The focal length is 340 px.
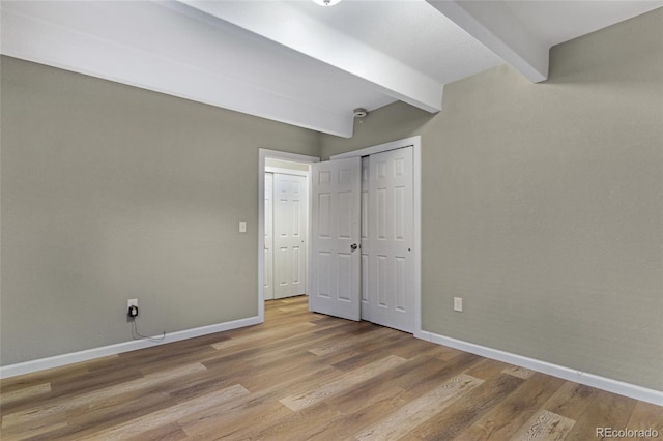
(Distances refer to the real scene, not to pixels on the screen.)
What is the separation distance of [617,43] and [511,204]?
1.30 metres

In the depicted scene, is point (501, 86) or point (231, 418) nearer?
point (231, 418)

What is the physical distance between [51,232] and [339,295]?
3.03 meters

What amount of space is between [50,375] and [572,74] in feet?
15.2

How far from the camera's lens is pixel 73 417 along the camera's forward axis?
6.78 ft

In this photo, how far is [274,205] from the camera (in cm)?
554

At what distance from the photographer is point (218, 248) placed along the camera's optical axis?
3.79m

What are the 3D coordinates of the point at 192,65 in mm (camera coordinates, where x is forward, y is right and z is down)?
(2979, -1227, -1363)

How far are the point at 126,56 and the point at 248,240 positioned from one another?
2152 mm

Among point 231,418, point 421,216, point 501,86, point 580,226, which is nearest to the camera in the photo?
point 231,418

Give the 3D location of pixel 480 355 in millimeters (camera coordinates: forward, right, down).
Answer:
(3029, 1331, 1210)

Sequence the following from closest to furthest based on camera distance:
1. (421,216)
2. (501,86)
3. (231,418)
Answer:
1. (231,418)
2. (501,86)
3. (421,216)

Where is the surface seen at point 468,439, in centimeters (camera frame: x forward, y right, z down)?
(184, 75, 119)

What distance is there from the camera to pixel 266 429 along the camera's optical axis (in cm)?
194

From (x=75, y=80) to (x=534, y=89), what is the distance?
151 inches

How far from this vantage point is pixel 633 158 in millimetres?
2287

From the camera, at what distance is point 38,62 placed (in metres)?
2.54

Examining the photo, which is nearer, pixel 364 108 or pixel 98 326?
pixel 98 326

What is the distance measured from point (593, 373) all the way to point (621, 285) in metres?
0.67

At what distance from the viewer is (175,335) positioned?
345 cm

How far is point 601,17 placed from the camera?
231 centimetres

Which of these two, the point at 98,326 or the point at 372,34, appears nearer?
the point at 372,34

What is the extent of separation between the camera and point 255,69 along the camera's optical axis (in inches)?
122
